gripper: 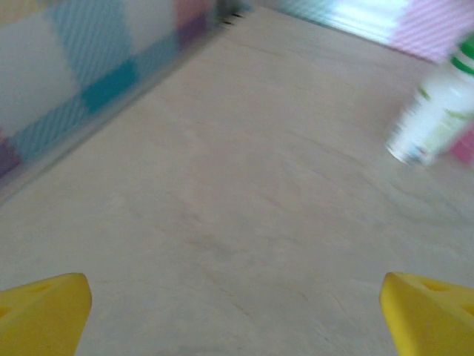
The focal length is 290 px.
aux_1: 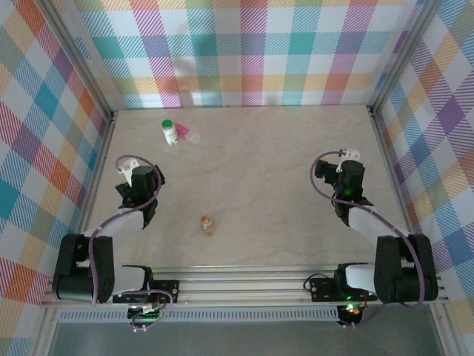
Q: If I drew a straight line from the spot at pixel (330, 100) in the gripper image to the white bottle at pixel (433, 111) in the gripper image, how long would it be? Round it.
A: 0.11 metres or so.
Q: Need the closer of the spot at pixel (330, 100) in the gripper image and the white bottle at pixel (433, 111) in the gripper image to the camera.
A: The closer one is the white bottle at pixel (433, 111) in the gripper image.
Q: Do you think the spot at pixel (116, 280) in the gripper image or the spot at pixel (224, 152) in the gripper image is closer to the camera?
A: It's the spot at pixel (116, 280) in the gripper image.
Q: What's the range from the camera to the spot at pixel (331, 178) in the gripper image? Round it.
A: Its depth is about 0.26 metres.
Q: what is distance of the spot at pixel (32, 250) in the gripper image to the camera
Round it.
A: I'd estimate 0.20 metres.
